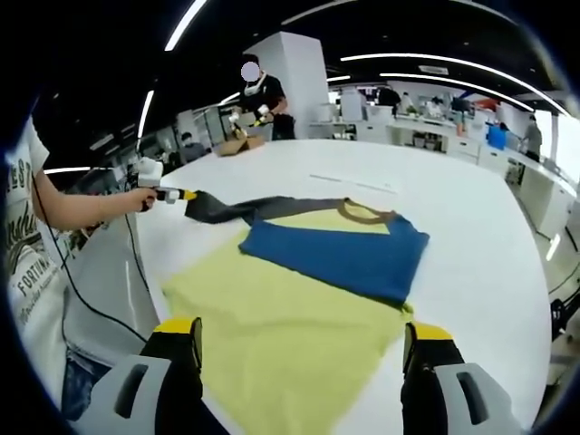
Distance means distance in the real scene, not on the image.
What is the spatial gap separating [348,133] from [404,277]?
3268 millimetres

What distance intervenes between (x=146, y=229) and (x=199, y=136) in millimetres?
5543

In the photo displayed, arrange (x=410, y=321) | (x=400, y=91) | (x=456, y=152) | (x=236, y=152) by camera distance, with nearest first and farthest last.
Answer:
(x=410, y=321) → (x=236, y=152) → (x=456, y=152) → (x=400, y=91)

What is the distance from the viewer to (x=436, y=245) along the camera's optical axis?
28.8cm

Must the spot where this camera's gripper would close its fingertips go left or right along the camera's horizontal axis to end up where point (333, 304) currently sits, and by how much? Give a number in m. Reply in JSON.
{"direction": "right", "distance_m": 0.033}

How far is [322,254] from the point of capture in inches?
12.48

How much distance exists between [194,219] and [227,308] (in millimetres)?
344

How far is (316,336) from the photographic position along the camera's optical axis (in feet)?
0.68

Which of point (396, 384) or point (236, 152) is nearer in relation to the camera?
point (396, 384)

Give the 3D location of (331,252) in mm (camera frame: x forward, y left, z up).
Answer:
(316, -52, -32)

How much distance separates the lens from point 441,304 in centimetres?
19.9

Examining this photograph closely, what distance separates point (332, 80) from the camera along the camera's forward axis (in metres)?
4.44

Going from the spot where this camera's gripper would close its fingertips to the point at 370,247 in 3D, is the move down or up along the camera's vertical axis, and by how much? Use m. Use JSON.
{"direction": "up", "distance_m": 0.030}

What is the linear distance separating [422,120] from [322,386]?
550.4 cm

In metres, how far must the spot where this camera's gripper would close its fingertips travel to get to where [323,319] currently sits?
0.11

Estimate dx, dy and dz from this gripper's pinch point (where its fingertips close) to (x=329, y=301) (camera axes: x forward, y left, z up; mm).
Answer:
(118, -28, -37)

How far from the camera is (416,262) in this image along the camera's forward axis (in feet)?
0.83

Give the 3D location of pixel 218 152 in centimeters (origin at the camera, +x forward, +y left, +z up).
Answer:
(133.6, 64.7, 63.9)

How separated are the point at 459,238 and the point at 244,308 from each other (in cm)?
41.1

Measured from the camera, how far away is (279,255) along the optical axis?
0.33 m

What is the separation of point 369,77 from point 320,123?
4.32 metres

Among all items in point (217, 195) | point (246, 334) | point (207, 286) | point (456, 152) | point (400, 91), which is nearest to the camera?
point (246, 334)

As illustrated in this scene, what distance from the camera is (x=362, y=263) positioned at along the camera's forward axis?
0.936ft

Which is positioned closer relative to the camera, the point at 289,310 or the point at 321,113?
the point at 289,310

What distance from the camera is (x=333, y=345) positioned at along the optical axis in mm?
193

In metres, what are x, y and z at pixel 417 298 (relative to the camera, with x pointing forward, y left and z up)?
(0.219, -0.161, -0.090)
